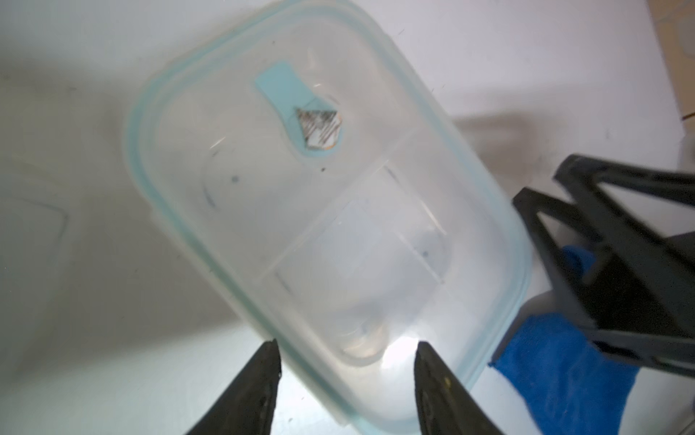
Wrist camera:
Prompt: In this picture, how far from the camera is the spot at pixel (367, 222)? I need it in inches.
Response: 7.0in

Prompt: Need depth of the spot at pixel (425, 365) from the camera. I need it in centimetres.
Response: 8.1cm

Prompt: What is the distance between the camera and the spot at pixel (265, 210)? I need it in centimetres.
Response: 16.0cm

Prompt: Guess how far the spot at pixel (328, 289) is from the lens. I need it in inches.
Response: 6.6in

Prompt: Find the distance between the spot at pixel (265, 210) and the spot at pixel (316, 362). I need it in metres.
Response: 0.101m

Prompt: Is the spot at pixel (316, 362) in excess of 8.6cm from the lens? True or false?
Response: True

